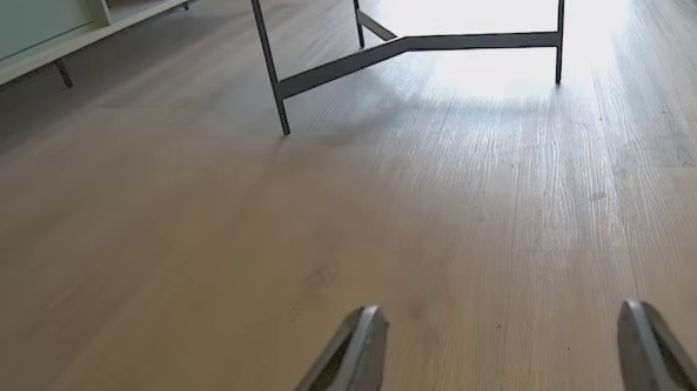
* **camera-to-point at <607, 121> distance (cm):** 118.7
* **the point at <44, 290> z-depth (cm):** 99.7
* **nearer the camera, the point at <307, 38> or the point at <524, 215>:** point at <524, 215>
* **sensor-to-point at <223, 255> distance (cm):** 98.8
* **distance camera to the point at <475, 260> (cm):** 85.2
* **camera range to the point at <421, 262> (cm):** 87.3
